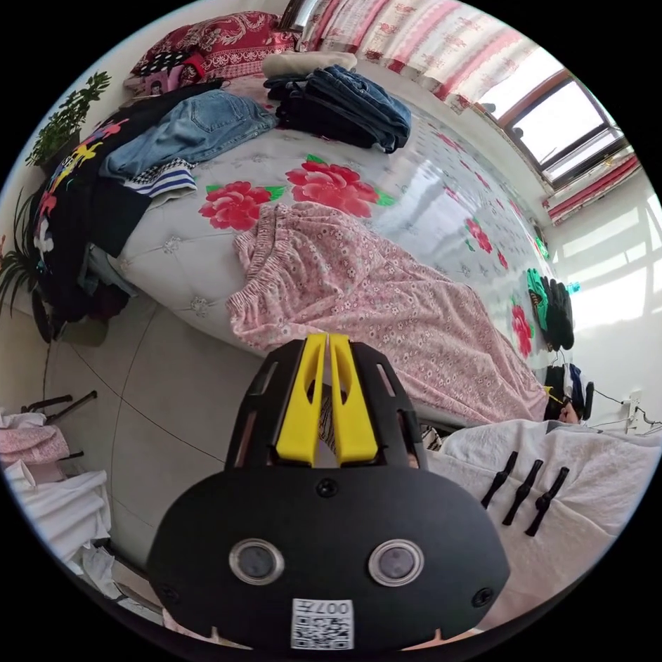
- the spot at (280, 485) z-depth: 5 cm.
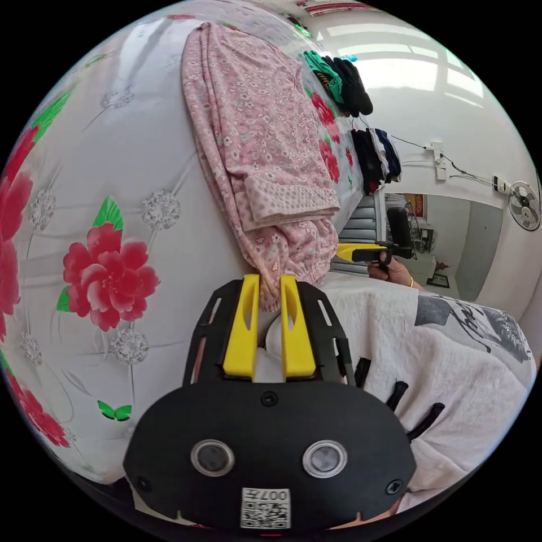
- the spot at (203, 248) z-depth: 13 cm.
